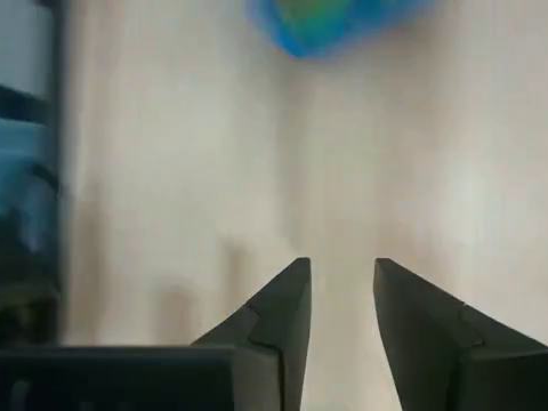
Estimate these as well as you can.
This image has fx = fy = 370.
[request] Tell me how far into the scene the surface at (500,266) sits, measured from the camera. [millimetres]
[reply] The surface at (500,266) sits about 205 millimetres away.
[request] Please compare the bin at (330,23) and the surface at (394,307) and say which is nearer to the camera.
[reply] the surface at (394,307)
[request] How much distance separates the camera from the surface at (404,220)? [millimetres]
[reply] Close to 213 millimetres.
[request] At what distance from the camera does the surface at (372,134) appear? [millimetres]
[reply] The surface at (372,134) sits about 217 millimetres away.
